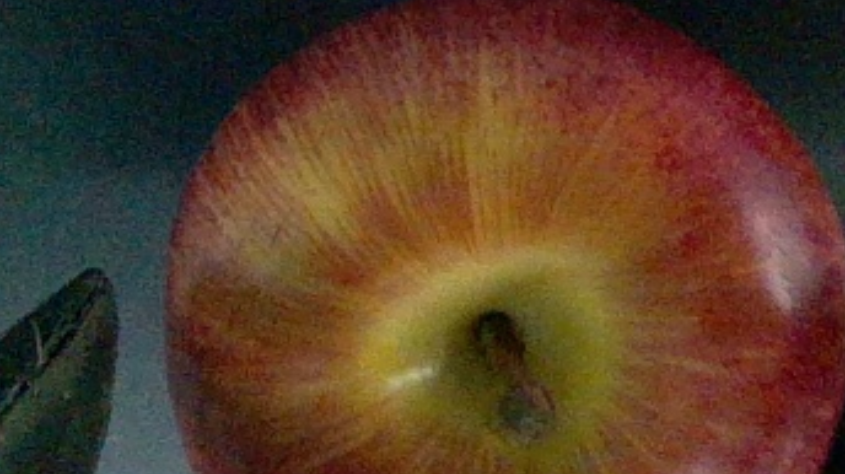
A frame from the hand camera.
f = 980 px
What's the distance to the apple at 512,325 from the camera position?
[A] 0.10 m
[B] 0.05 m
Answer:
[A] 0.10 m
